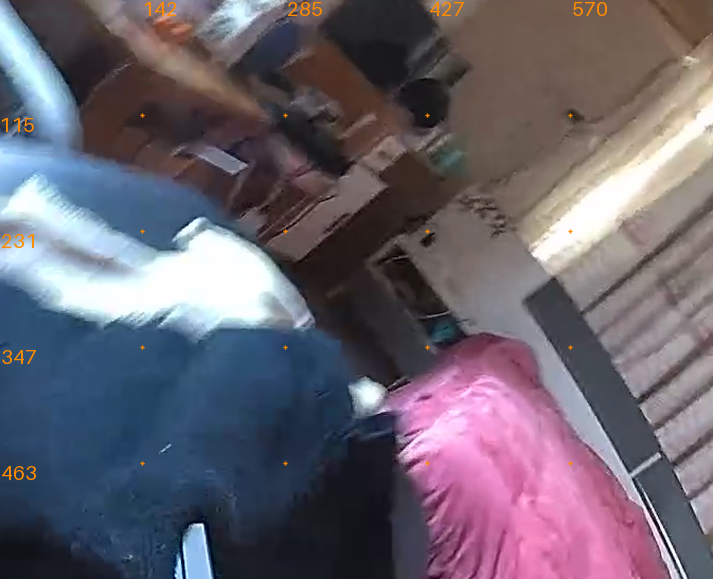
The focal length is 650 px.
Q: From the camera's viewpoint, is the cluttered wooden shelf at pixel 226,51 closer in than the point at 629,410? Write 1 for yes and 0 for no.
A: 1
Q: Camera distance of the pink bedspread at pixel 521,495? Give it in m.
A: About 1.28 m from the camera.
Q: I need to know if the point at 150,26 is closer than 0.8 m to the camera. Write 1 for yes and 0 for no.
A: 0
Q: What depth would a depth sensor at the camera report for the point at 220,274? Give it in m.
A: Around 0.58 m.
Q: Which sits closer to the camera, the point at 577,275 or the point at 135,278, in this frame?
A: Going with the point at 135,278.
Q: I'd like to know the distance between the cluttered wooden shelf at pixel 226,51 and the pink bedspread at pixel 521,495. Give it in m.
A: Estimated: 1.18 m.
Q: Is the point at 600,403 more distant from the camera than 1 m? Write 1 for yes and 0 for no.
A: 1
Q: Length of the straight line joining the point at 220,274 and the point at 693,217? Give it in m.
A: They're about 2.94 m apart.
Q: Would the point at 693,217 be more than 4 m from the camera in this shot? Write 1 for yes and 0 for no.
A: 0
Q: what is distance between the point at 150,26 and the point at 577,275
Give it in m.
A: Estimated: 2.39 m.
